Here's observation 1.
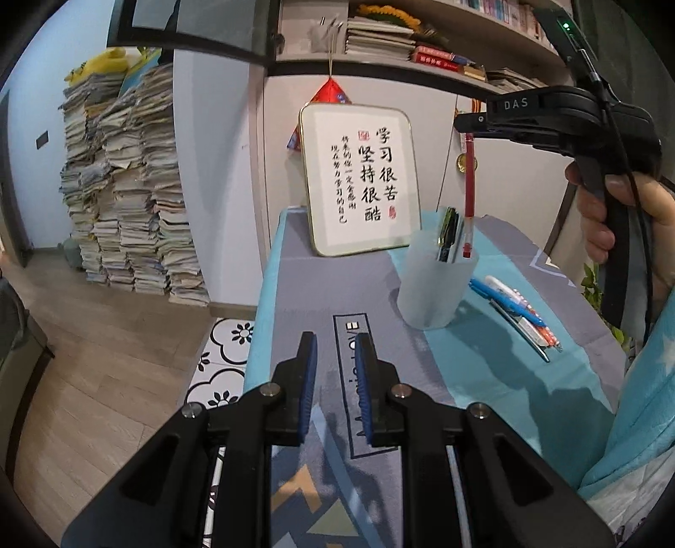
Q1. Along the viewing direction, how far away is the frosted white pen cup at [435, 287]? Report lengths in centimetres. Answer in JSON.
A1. {"result_cm": 24.3}

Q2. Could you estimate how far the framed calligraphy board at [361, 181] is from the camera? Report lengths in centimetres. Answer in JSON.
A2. {"result_cm": 37.6}

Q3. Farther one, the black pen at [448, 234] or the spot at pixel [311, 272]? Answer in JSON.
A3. {"result": "spot at pixel [311, 272]"}

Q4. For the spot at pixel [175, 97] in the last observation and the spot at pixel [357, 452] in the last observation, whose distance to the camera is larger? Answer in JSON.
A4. {"result": "spot at pixel [175, 97] in the last observation"}

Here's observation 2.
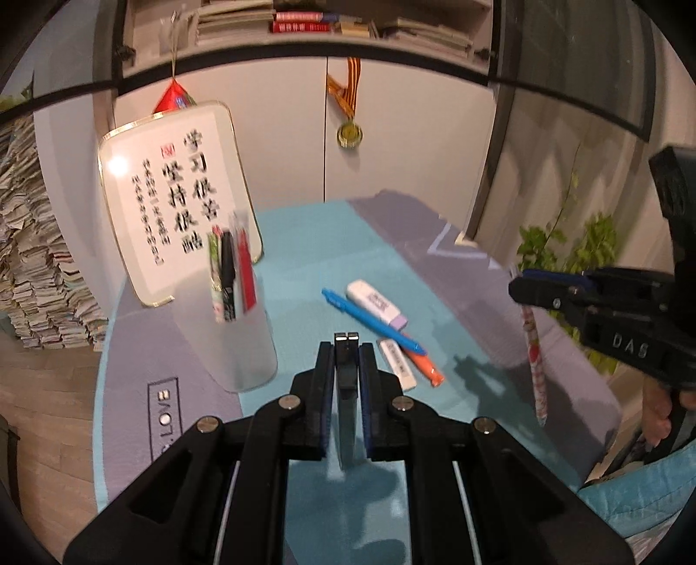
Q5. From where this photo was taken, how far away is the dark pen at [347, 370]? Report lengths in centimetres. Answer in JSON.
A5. {"result_cm": 11.4}

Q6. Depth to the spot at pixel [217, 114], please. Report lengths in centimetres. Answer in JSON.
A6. {"result_cm": 27.5}

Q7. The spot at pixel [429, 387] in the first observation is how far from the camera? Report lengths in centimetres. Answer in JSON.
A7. {"result_cm": 22.0}

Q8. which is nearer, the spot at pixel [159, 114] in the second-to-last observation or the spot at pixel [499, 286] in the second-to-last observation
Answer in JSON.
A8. {"result": "spot at pixel [499, 286] in the second-to-last observation"}

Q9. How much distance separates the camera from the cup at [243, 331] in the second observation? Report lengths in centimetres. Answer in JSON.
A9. {"result_cm": 17.3}

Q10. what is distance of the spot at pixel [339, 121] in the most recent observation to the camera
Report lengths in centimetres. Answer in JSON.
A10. {"result_cm": 55.4}

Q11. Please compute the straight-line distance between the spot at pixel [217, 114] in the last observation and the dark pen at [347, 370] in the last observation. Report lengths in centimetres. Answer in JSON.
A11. {"result_cm": 35.9}

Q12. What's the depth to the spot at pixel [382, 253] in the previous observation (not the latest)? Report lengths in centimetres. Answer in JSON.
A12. {"result_cm": 40.3}

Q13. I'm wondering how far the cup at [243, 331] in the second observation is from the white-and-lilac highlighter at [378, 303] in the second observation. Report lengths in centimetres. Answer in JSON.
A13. {"result_cm": 15.7}

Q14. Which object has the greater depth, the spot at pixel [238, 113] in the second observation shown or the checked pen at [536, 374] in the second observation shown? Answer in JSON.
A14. {"result": "spot at pixel [238, 113] in the second observation shown"}

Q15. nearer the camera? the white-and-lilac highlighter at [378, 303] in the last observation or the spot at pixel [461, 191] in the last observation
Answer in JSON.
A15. {"result": "white-and-lilac highlighter at [378, 303] in the last observation"}

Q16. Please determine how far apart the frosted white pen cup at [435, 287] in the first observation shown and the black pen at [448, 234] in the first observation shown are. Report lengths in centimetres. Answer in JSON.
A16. {"result_cm": 6.7}

